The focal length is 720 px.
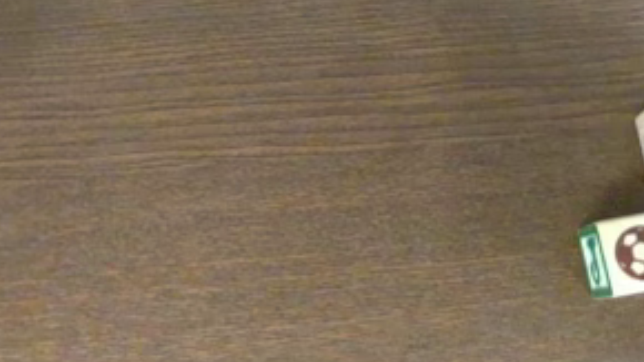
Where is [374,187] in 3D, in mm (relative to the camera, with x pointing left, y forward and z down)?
(-24, 320, 3)

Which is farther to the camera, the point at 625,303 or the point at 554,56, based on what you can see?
the point at 554,56

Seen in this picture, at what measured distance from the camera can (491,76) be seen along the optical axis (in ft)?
1.068

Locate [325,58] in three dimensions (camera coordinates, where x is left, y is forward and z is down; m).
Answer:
(-0.002, 0.334, -0.057)

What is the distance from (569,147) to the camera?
0.316 metres

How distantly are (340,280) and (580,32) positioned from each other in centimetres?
15.8

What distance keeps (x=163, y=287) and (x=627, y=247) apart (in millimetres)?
194

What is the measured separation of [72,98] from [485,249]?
201mm

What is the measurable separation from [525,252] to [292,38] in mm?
143

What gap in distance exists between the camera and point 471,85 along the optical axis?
32.6 centimetres

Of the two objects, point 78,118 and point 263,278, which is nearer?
point 263,278

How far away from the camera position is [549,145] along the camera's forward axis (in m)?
0.317

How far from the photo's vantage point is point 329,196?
32.1 centimetres

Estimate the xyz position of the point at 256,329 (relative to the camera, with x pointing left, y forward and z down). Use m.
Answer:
(0.028, 0.313, 0.064)

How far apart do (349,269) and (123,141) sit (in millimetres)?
119

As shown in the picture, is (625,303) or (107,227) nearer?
(625,303)

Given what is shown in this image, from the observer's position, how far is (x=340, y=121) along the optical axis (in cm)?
32.7

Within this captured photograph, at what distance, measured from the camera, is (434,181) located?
319 millimetres

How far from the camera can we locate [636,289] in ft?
0.898

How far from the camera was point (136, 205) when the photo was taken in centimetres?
32.8
